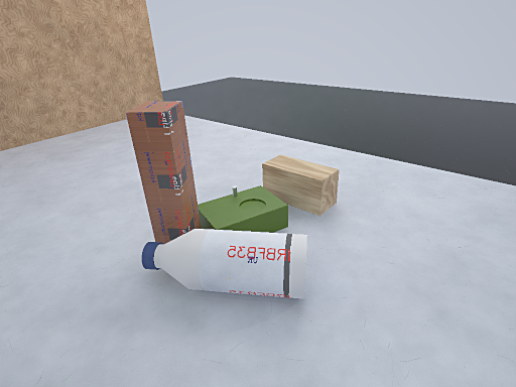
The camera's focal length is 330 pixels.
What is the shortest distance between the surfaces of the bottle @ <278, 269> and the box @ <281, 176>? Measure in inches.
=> 4.7
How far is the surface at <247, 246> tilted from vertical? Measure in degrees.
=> 69
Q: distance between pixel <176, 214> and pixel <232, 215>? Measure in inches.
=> 3.2
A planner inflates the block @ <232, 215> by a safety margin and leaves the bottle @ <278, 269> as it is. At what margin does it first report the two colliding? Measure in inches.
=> 0.7
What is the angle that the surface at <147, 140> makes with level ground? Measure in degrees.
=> 90
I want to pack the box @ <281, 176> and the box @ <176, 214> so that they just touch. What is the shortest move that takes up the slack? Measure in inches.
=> 5.6
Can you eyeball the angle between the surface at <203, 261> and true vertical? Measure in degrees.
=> 36
